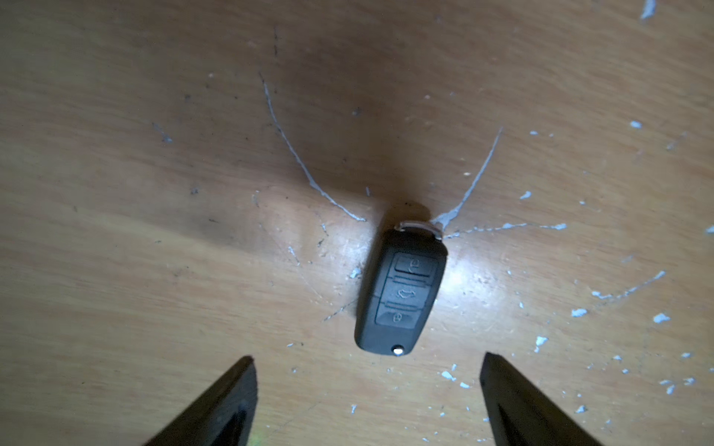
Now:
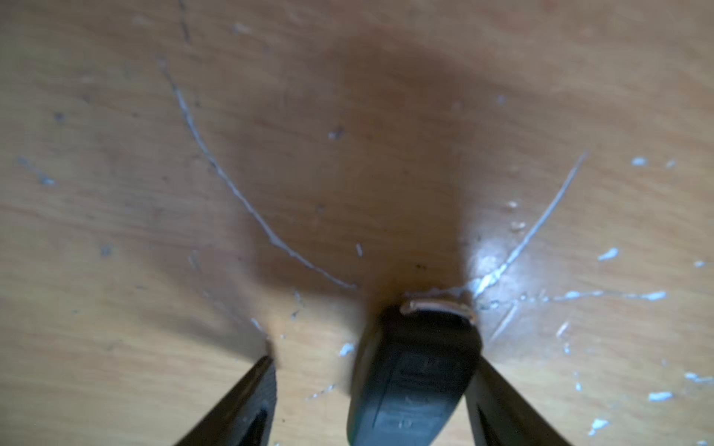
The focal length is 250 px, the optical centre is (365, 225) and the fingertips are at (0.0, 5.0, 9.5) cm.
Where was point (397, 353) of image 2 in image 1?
[393, 253]
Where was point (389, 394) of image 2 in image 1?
[387, 288]
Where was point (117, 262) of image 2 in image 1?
[200, 200]
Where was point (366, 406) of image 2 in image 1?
[370, 301]
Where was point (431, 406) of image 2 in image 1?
[415, 299]
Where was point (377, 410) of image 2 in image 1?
[378, 303]
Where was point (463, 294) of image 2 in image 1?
[436, 224]
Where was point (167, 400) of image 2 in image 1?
[213, 324]
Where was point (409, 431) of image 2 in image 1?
[401, 324]
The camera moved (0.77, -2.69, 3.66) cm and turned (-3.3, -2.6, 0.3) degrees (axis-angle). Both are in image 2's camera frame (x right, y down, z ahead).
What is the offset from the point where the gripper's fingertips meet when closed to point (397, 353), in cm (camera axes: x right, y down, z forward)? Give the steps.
Same point in image 1: (393, 253)
Lens distortion: small
With the camera's turn undone = (393, 253) rotated by (3.3, 2.6, -0.3) degrees = (405, 238)
Shift in y = 238 - 353 = -115 px
Pixels from centre = 238 - 225 = 13 px
Depth = (focal length * move down - pixels from centre * move ahead) / shift = (250 * (-2.69) - 13 * 3.66) / (-115) = (-672.5 - 47.58) / (-115) = -720.08 / (-115) = 6.3 cm
Right of the camera ≈ 0.8 cm
Down from the camera ≈ 3.0 cm
From the fingertips = (right, down, depth) - fingertips = (0.8, 3.0, 6.3) - (0.0, 5.0, 9.5) = (0.8, -2.0, -3.2) cm
Between the fingers? no
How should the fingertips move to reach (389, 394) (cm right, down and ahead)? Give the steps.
Same point in image 1: (387, 288)
Lens distortion: small
With the camera's turn undone = (387, 288) rotated by (3.3, 2.6, -0.3) degrees = (398, 273)
Shift in y = 273 - 394 = -121 px
Pixels from centre = 273 - 225 = 48 px
Depth = (focal length * move down - pixels from centre * move ahead) / shift = (250 * (-2.69) - 48 * 3.66) / (-121) = (-672.5 - 175.68) / (-121) = -848.18 / (-121) = 7.0 cm
Right of the camera ≈ 0.7 cm
Down from the camera ≈ 4.4 cm
From the fingertips = (right, down, depth) - fingertips = (0.7, 4.4, 7.0) - (0.0, 5.0, 9.5) = (0.7, -0.6, -2.5) cm
Between the fingers? maybe
